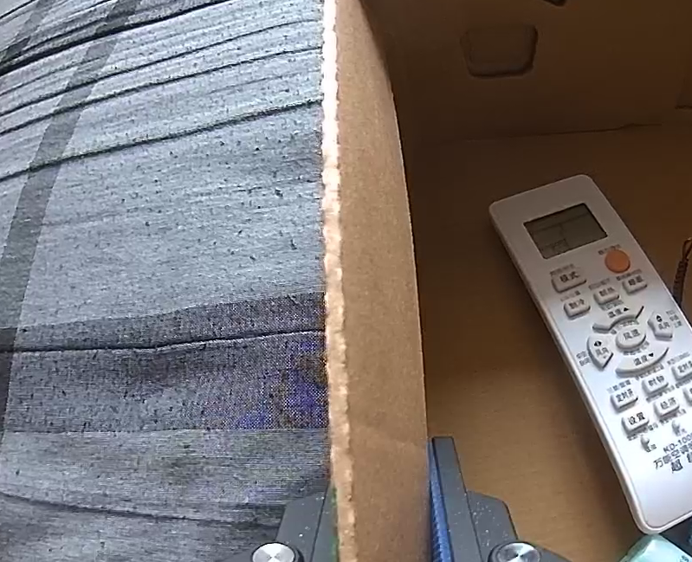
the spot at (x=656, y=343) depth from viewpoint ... 0.15 meters
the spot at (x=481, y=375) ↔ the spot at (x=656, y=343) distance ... 0.06 meters
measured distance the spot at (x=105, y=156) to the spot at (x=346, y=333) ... 0.25 meters
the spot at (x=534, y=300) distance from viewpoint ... 0.18 meters
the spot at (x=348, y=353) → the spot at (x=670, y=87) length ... 0.20 meters
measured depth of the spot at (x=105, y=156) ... 0.28 meters
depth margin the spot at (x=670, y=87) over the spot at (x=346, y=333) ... 0.11 meters
